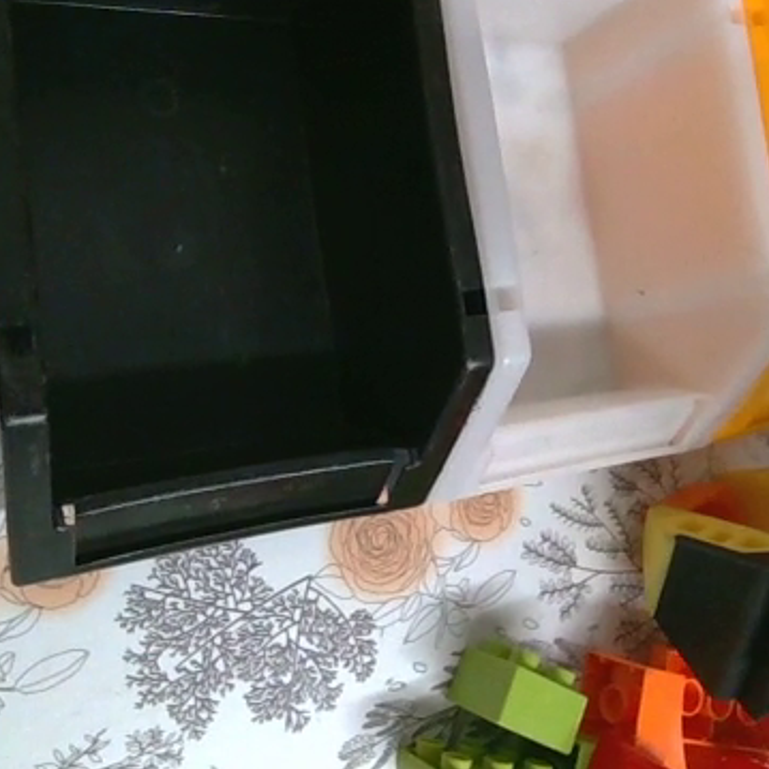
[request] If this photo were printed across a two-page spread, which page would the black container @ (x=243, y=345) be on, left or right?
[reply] Left.
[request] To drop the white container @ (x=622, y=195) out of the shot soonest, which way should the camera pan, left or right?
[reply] Left.
